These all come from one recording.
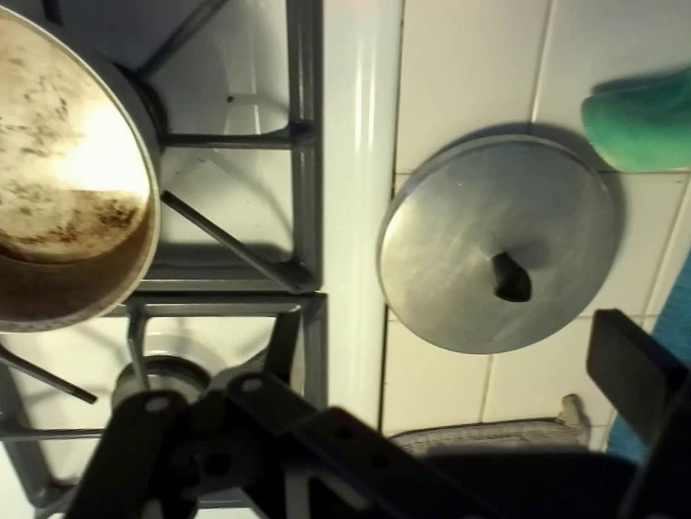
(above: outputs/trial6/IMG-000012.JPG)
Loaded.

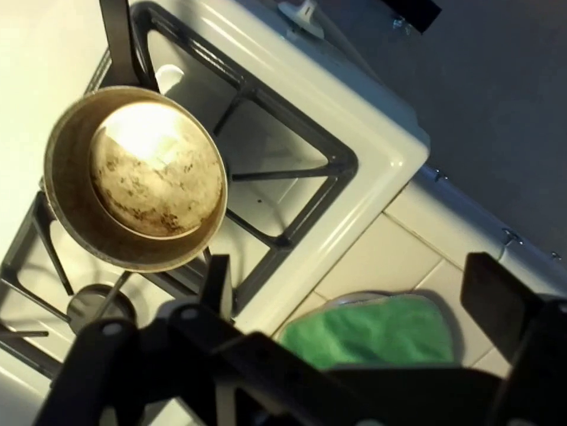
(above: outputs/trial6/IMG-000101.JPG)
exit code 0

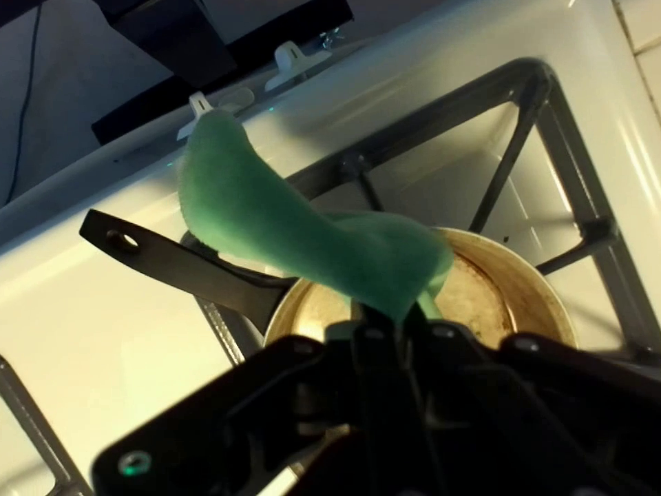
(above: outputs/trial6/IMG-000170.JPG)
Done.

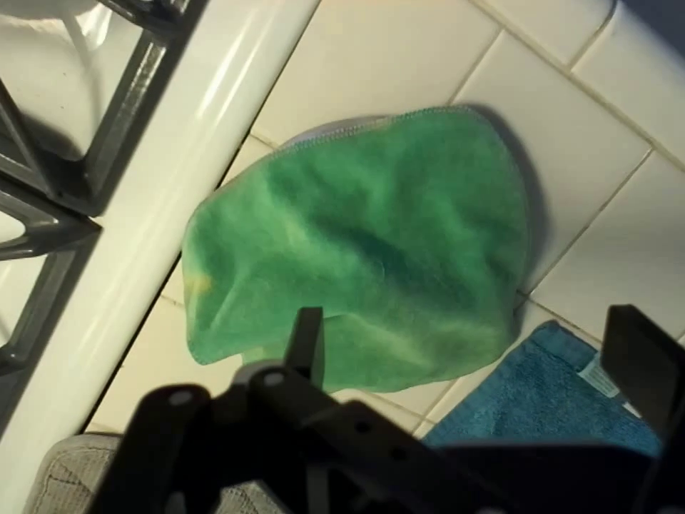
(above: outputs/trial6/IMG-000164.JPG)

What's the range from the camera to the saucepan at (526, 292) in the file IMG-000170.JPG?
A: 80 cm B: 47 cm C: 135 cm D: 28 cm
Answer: D
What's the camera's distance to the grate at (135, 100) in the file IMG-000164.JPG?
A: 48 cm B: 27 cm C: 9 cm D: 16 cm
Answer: B
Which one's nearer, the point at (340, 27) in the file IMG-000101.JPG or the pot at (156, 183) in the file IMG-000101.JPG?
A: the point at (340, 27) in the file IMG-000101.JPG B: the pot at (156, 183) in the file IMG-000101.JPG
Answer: B
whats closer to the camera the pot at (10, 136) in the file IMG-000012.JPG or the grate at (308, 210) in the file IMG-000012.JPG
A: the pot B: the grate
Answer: A
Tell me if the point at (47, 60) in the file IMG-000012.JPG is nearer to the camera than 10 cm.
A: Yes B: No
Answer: B
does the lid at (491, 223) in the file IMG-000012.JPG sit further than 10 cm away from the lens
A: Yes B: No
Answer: A
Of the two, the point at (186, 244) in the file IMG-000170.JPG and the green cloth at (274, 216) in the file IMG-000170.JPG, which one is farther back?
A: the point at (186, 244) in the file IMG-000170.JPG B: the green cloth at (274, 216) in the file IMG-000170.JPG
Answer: A
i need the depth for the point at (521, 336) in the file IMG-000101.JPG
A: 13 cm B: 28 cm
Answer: A
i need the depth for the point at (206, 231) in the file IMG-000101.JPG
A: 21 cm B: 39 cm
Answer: B
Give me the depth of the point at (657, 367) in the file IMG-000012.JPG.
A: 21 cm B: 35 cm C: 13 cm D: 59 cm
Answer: C
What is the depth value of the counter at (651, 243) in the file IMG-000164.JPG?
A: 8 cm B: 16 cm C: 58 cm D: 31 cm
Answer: D
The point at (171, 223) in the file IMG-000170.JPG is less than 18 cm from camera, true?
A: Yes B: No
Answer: B
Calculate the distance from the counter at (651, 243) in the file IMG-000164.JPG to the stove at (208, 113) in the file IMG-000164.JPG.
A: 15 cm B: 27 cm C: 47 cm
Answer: B
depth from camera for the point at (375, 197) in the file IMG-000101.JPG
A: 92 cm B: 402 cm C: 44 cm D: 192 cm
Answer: C
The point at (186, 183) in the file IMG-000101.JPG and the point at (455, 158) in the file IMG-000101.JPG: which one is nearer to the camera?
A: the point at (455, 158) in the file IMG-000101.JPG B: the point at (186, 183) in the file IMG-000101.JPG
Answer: B
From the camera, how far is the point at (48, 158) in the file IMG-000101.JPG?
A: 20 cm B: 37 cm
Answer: B
